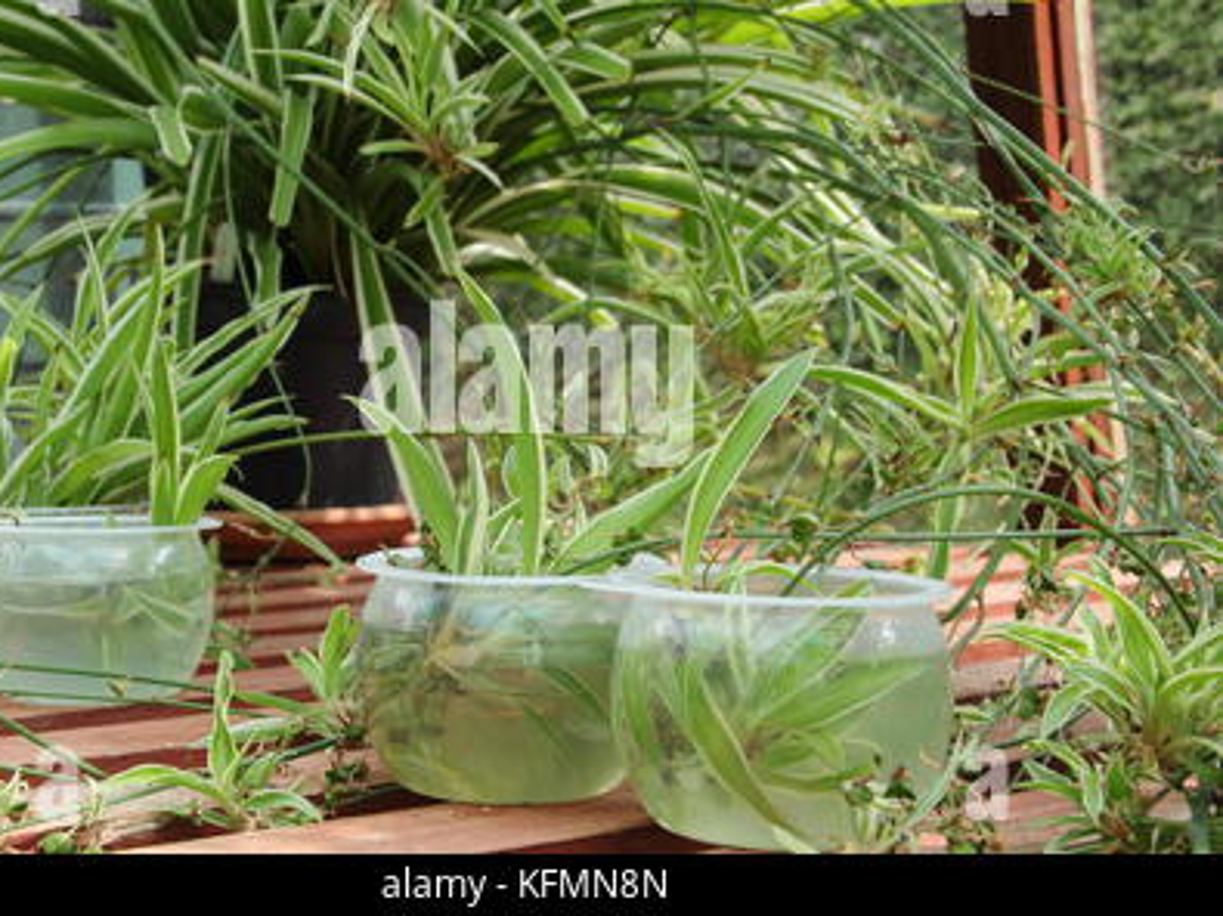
The longest measurement of the potted plant at <503, 595> is around 15 cm.
From the image, the width of the clear glass bowl at <781, 704> is estimated at 10 cm.
Between the black plant pot and the green leaf at <521, 431>, the one closer to the camera is the green leaf.
From the potted plant at <503, 595> to the clear glass bowl at <781, 704> it is 12 cm.
Width-wise, the black plant pot comes in at 11 cm.
